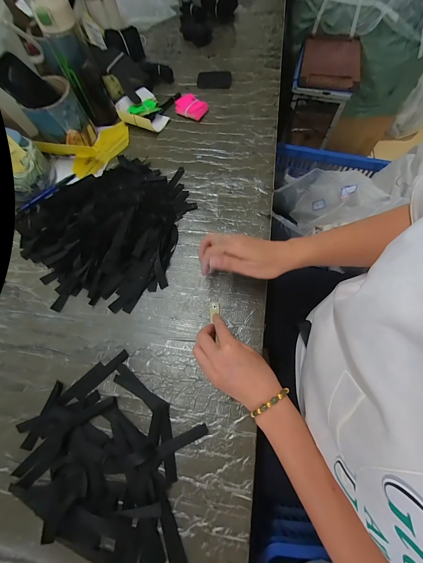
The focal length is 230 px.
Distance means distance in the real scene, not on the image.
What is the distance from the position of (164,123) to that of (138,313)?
0.46m

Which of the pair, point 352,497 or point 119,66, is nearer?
point 352,497

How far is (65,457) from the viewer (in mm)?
307

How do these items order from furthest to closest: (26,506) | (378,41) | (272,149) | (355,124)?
(355,124)
(378,41)
(272,149)
(26,506)

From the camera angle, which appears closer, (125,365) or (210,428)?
(210,428)

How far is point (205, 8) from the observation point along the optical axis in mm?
686

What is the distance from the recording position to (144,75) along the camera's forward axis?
577 millimetres

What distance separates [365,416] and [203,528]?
10.07 inches

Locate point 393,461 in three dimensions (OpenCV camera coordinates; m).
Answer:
(0.116, 0.116, 0.146)

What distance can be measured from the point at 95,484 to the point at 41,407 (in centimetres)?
13.5

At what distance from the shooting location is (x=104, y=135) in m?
0.54

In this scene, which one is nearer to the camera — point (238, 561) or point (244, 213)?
point (238, 561)

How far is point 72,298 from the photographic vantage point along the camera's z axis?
401 millimetres

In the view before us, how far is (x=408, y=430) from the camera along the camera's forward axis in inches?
5.79

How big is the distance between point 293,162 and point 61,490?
3.090 ft

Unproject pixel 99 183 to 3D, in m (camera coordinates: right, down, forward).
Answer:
(-0.227, -0.198, 0.463)

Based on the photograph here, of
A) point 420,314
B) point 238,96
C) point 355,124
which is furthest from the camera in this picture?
point 355,124

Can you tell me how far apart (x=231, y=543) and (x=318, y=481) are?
13.7 cm

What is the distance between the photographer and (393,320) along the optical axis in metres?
0.18

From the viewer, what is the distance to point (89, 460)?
1.009 ft

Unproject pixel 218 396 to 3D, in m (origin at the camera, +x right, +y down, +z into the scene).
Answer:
(0.010, 0.168, 0.332)

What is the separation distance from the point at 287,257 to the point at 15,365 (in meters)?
0.46

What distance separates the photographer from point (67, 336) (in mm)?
380
